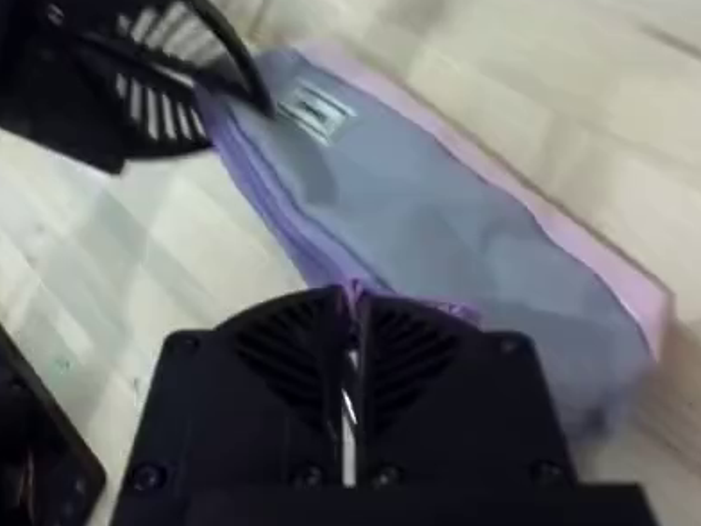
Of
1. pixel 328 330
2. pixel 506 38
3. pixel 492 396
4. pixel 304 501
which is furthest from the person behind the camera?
pixel 506 38

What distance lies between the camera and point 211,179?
393 millimetres

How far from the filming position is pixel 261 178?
0.249 metres

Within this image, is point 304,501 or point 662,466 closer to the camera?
point 304,501

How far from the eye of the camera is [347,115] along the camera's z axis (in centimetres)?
27.7

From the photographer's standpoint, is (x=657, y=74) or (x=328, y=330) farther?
(x=657, y=74)

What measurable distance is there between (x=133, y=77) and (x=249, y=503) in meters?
0.200

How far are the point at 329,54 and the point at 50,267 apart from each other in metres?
0.288

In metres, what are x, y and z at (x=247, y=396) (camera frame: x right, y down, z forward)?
(-0.023, 0.030, 0.146)

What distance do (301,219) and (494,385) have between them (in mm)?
113

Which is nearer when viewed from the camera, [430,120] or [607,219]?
[607,219]

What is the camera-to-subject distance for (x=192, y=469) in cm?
12.9

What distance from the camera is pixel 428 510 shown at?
0.356 feet

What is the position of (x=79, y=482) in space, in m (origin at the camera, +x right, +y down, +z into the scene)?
(-0.180, 0.146, 0.437)

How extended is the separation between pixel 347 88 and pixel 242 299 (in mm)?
147

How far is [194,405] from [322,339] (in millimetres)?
38

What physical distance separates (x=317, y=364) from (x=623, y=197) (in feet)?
0.551

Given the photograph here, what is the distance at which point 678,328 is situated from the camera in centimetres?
25.7

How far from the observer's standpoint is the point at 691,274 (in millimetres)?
255

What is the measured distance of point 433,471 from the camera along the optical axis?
123 mm

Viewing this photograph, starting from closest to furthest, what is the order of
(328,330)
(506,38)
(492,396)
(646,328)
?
1. (492,396)
2. (328,330)
3. (646,328)
4. (506,38)

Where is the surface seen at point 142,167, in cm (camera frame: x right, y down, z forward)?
(-13.7, -6.3, 42.7)

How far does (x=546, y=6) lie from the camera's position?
286 mm
